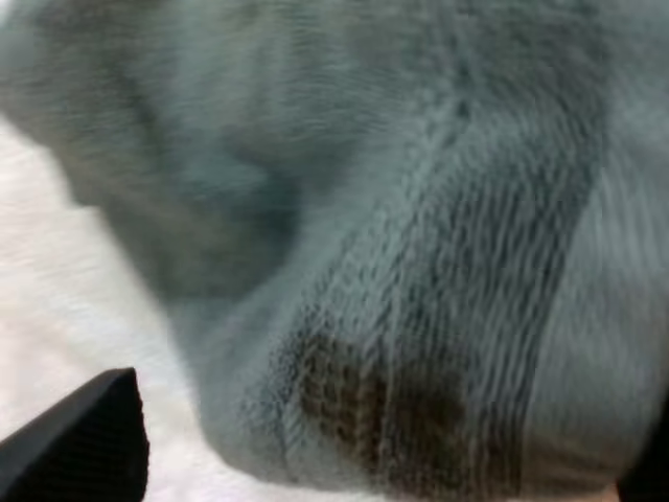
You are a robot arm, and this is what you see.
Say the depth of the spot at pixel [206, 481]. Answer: ~25.6 centimeters.
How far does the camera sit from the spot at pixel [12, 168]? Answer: ~38.2 centimeters.
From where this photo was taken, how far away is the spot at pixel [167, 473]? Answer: ~27.3 centimeters.
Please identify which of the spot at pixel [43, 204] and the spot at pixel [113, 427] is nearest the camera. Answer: The spot at pixel [113, 427].
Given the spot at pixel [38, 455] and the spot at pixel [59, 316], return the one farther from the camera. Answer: The spot at pixel [59, 316].
